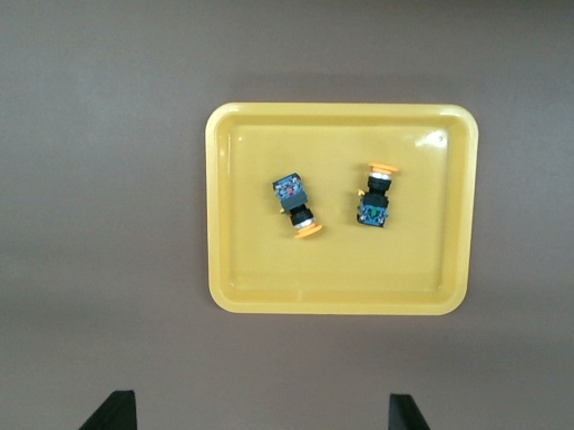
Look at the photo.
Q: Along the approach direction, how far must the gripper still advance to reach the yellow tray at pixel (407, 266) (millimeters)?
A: Around 411 millimeters.
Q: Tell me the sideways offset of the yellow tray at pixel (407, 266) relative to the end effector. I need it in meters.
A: 0.164 meters to the right.
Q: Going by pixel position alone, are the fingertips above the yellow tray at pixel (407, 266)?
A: No.
